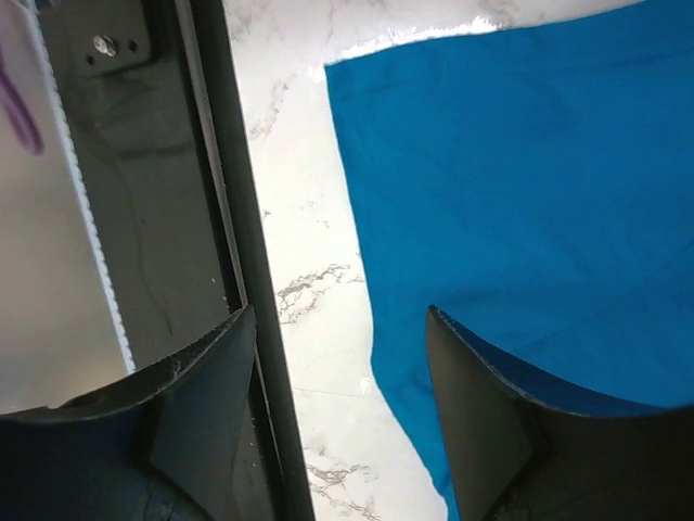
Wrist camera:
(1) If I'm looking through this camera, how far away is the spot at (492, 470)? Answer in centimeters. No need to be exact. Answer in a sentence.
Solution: From where the picture was taken, the spot at (492, 470) is about 8 cm away.
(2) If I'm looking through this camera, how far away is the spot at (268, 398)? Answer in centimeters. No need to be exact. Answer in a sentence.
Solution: From where the picture was taken, the spot at (268, 398) is about 32 cm away.
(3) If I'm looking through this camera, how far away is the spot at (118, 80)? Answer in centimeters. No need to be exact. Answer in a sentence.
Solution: From where the picture was taken, the spot at (118, 80) is about 28 cm away.
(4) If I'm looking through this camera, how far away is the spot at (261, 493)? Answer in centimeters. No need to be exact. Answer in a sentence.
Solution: From where the picture was taken, the spot at (261, 493) is about 35 cm away.
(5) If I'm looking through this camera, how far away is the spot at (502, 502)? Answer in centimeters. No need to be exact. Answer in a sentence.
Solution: From where the picture was taken, the spot at (502, 502) is about 8 cm away.
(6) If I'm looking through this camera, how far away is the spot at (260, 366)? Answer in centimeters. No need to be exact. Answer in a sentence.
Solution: From where the picture was taken, the spot at (260, 366) is about 31 cm away.
